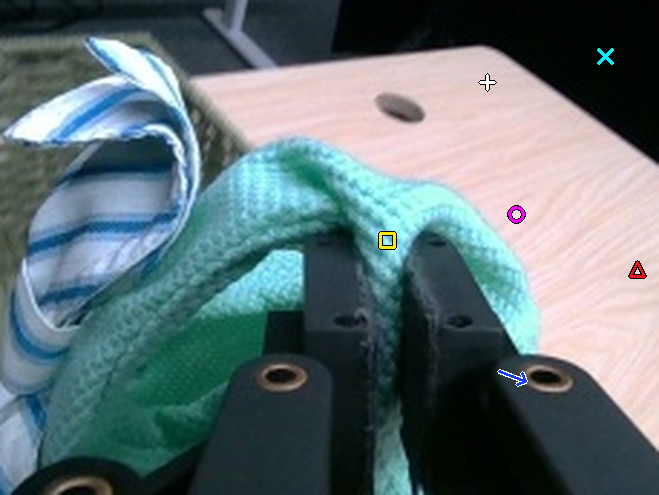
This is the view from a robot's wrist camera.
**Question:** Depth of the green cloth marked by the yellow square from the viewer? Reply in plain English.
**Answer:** Roughly 10 cm.

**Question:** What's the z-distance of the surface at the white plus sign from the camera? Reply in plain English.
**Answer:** I'd say 69 cm.

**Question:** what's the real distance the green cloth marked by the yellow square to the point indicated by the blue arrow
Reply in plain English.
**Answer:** Around 3 cm.

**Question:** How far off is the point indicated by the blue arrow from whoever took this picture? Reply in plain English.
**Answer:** Roughly 7 cm.

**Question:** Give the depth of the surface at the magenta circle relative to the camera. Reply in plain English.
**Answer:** Approximately 52 cm.

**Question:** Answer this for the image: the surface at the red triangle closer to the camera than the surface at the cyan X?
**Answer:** Yes.

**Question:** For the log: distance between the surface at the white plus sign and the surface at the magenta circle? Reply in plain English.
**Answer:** About 23 cm.

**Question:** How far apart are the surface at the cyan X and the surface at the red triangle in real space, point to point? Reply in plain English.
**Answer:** I get 107 cm.

